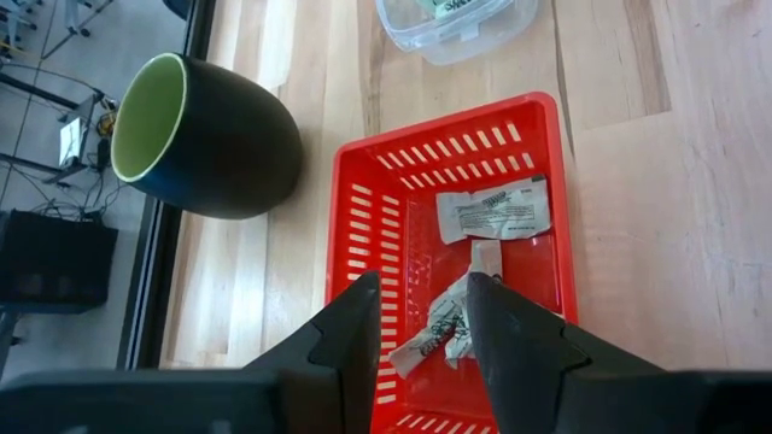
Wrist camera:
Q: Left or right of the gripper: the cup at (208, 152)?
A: left
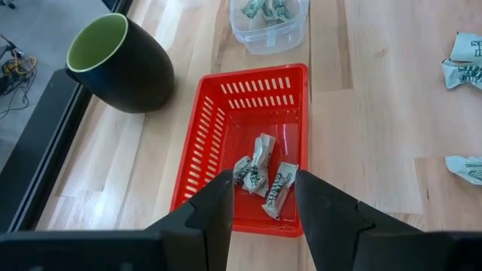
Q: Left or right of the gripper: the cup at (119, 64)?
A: left
